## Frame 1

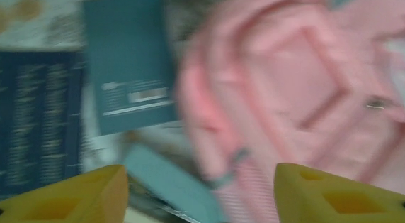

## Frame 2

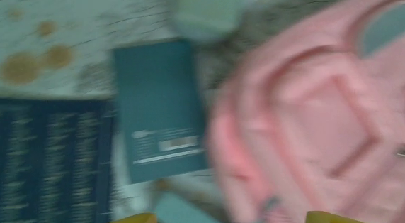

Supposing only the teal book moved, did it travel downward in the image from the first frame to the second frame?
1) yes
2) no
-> 1
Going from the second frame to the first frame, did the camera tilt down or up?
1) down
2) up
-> 1
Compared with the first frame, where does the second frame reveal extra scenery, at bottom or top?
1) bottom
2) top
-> 2
